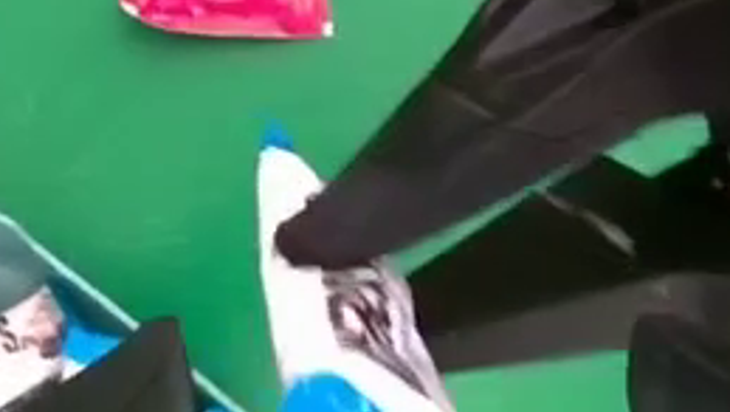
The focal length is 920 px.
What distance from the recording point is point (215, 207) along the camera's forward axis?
1.139 feet

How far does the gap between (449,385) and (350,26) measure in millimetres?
146

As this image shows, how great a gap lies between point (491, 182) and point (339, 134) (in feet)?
0.77

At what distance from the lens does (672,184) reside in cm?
16.8

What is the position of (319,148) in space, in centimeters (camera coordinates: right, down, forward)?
(-1.8, -2.2, 35.9)

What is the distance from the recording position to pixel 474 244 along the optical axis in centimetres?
15.9

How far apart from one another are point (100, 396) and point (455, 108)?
0.07 meters

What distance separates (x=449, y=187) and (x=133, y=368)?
0.06 metres

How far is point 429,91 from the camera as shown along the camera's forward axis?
139 millimetres

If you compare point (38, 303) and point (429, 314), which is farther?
point (38, 303)

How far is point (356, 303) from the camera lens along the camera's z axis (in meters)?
0.12

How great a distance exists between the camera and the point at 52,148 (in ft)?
1.10

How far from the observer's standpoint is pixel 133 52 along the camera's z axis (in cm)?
34.6

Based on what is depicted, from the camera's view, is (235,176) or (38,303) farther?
(235,176)

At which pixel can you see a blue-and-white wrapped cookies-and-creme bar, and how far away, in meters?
(373, 356), 0.110 meters

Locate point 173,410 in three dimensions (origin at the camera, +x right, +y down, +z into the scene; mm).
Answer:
(-20, 21, 93)

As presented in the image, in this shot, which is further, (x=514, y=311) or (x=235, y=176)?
(x=235, y=176)

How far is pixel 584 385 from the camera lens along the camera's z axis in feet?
1.23
